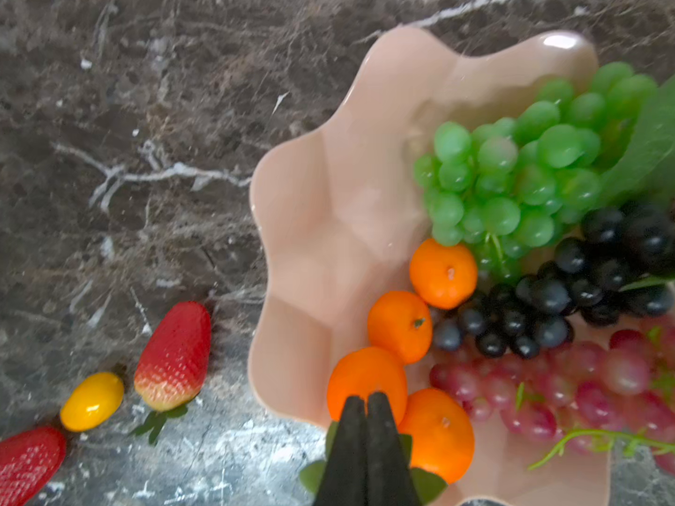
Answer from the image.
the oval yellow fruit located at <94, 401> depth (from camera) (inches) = 7.7
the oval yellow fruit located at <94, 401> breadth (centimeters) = 2.6
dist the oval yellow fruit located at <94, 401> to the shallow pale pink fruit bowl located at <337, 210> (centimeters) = 18.9
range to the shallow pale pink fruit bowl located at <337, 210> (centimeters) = 19.7
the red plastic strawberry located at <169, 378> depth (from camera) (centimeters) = 18.8
